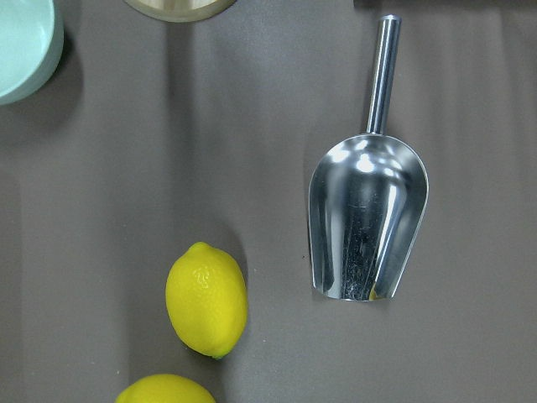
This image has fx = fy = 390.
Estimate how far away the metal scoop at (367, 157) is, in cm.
31.4
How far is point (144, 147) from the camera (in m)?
0.36
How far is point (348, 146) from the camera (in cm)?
31.5
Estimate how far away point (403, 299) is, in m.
0.35
